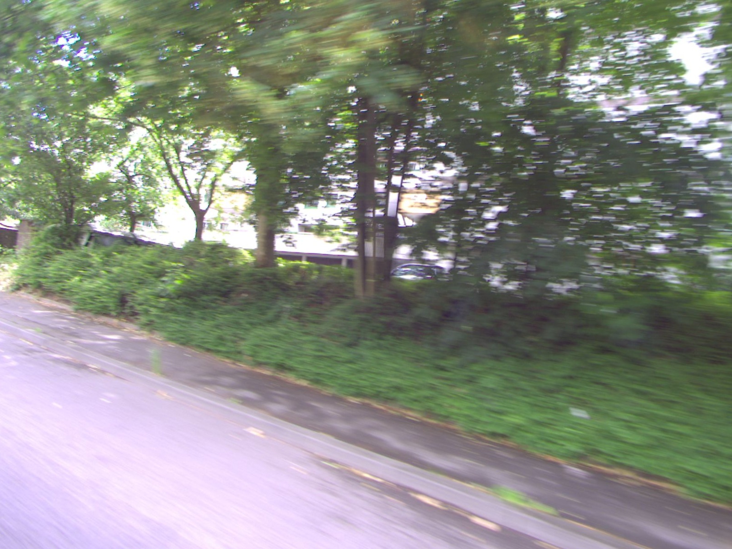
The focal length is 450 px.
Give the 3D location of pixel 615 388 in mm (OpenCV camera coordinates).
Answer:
(3083, 1361, 5541)

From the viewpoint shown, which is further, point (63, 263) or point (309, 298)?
point (63, 263)

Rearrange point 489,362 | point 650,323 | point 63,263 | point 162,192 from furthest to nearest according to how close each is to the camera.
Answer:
point 162,192 > point 63,263 > point 650,323 > point 489,362

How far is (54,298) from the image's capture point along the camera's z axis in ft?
35.9

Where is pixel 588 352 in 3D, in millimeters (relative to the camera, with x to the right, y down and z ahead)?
(2983, 1014, 6039)

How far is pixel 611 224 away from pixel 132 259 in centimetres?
989

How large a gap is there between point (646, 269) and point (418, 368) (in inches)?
161

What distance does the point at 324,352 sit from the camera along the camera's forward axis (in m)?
6.58

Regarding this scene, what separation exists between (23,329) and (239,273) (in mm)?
3838

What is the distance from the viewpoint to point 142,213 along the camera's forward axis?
1819cm

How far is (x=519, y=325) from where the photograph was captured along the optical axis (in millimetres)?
6448

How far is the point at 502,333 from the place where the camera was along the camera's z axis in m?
6.67

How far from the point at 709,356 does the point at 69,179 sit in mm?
13632

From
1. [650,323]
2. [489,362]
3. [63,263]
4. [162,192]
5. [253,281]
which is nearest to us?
[489,362]

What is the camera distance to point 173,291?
8757 millimetres

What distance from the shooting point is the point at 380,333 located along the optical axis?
290 inches

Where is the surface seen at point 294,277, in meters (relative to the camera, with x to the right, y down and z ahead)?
(-1.79, 0.08, 11.32)

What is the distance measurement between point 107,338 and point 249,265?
395cm

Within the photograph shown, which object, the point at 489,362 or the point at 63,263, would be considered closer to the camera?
the point at 489,362

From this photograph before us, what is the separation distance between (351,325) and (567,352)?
335 centimetres

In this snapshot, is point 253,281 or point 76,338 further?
point 253,281

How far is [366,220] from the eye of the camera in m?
7.83

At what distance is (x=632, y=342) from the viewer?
6.25 meters
